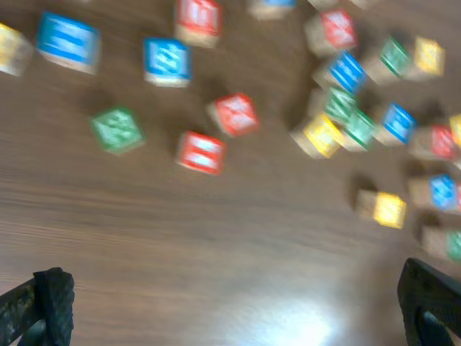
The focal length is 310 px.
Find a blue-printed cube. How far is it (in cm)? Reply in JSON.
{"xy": [68, 38], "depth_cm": 24.9}
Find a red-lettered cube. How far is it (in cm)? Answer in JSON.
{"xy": [201, 148], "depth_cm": 28.1}
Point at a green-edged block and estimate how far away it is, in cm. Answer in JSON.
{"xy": [120, 135], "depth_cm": 26.4}
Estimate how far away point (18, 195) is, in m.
0.269
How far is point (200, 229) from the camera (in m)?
0.314
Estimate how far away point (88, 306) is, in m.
0.287
